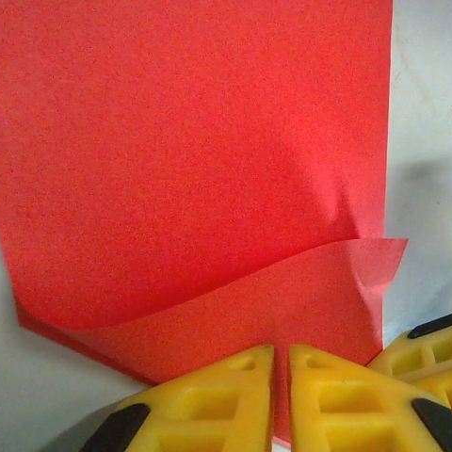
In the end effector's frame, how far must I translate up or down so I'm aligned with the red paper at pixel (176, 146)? Up 5.4 cm
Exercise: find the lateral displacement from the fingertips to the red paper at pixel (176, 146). Left 2.1 cm
